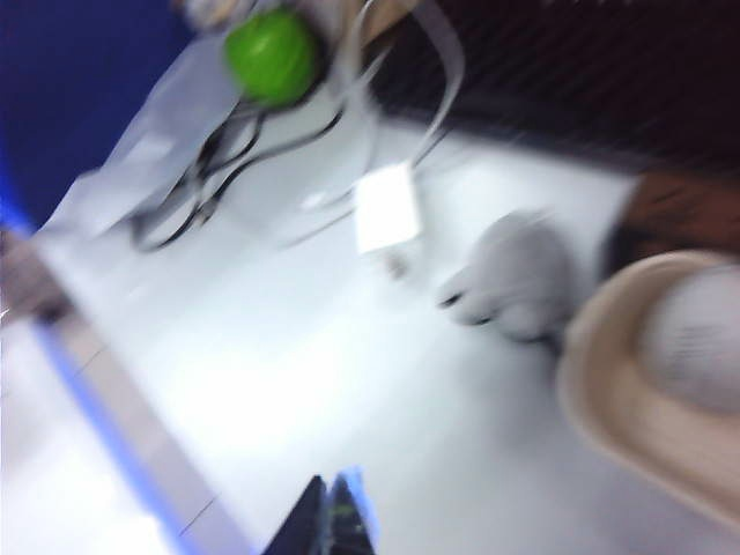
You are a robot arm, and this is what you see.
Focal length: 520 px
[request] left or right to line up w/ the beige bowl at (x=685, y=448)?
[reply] right
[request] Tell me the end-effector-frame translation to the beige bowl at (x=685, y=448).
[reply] Right by 16.1 cm, down by 13.1 cm, forward by 12.2 cm
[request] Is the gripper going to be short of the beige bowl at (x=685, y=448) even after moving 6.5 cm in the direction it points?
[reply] Yes
